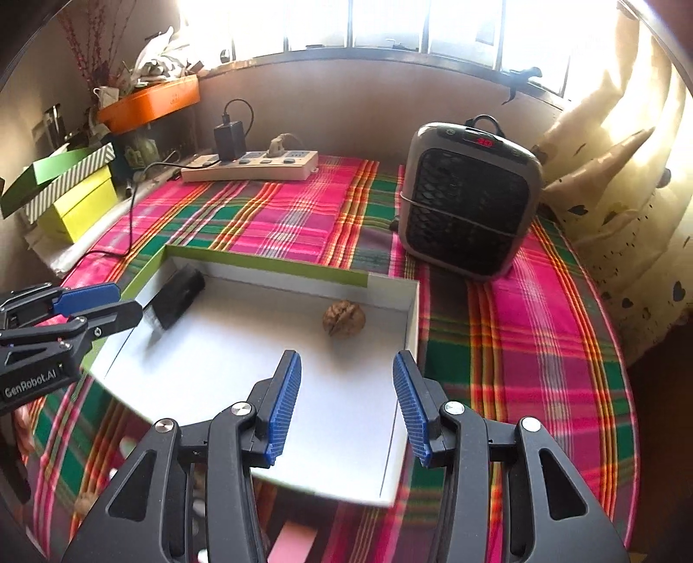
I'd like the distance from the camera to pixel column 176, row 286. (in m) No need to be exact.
0.20 metres.

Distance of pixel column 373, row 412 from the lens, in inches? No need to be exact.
6 inches.

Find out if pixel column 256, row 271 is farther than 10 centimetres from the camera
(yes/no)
Yes.

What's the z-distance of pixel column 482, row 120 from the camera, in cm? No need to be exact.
Pixel column 482, row 120 sits about 36 centimetres away.

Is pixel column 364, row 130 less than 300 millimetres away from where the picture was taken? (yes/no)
No.

